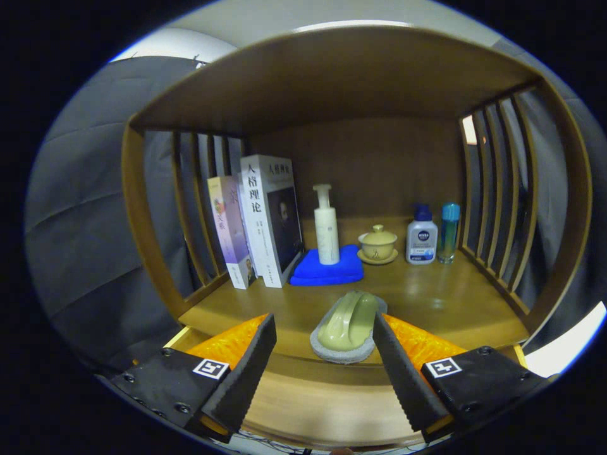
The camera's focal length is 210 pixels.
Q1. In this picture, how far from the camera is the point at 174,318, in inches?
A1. 10.7 inches.

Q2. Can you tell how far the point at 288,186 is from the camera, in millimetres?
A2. The depth is 430 millimetres.

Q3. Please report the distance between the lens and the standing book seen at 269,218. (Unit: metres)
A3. Depth: 0.346 metres.

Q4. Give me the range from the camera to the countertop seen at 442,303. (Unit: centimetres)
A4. It's 23.8 centimetres away.

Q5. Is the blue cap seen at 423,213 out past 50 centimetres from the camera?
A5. no

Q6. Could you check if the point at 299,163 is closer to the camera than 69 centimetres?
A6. yes

